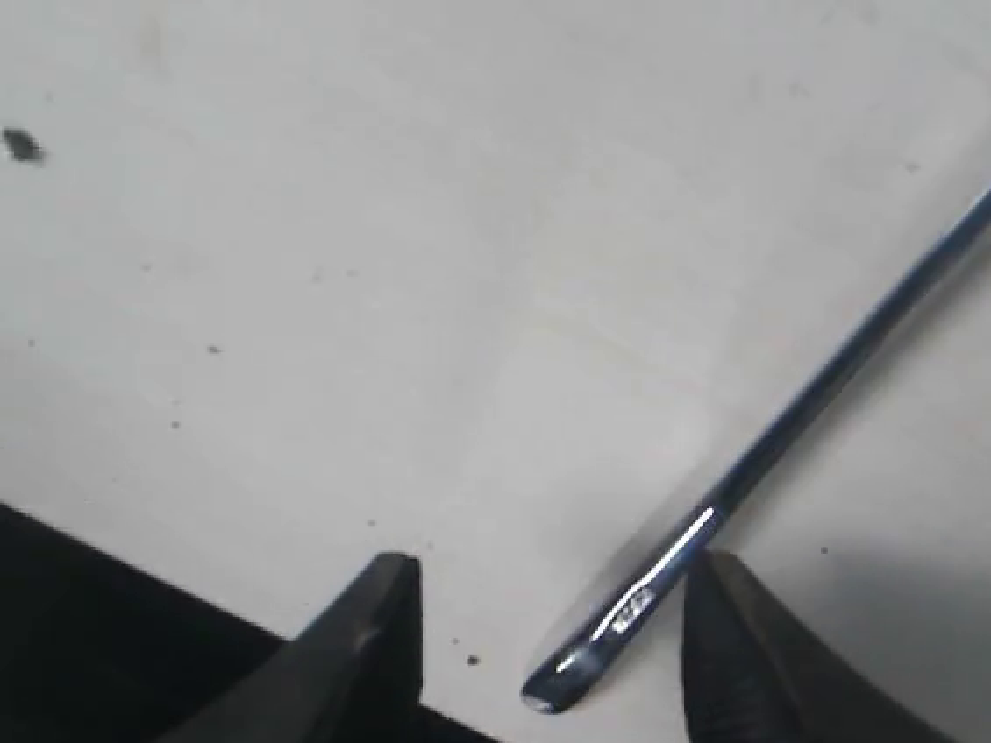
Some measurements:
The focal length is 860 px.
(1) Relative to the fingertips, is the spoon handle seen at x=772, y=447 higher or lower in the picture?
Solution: In the picture, the spoon handle seen at x=772, y=447 appears higher than the fingertips.
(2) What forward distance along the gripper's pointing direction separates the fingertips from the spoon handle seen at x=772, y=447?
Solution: 0.019 m along the approach axis.
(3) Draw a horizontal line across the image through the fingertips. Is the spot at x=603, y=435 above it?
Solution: Yes.
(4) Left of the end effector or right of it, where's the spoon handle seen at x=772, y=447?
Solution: That's right.
